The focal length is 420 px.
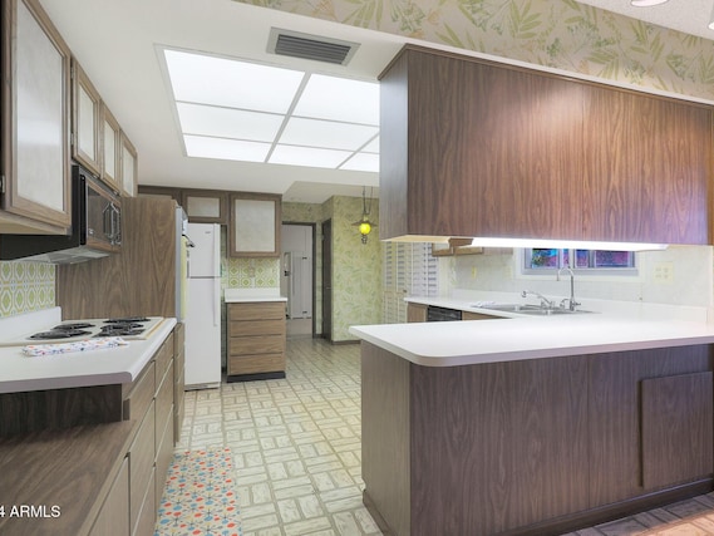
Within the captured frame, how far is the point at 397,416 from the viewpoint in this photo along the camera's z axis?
5.82 ft

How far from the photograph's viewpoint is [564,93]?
1993mm

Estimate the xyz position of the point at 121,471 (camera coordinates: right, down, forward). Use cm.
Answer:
(-67, 58, 122)

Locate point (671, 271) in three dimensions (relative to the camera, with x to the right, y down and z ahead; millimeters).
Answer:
(1984, 24, 2564)

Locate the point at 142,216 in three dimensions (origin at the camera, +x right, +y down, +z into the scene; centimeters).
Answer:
(-151, -36, 300)

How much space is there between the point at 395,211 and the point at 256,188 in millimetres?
3521

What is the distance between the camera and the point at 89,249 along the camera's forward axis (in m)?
2.29

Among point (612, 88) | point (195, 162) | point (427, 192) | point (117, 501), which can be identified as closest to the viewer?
point (117, 501)

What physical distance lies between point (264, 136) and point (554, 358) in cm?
256

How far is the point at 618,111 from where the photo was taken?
2.10m

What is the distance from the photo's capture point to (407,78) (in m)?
1.72

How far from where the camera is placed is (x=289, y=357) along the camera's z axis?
5.94 m

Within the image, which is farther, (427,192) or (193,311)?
(193,311)

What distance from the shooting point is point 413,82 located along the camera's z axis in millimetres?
1722

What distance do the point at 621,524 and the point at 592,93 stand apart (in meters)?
2.10

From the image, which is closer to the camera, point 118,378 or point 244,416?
point 118,378

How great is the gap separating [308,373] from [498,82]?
3.97m

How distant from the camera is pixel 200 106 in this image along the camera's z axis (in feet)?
8.84

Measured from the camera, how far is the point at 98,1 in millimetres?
1603

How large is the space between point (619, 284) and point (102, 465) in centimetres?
318

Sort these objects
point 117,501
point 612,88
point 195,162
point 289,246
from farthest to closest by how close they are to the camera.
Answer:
point 289,246 > point 195,162 > point 612,88 > point 117,501

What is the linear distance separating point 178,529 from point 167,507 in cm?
23

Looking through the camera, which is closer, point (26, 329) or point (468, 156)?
point (468, 156)
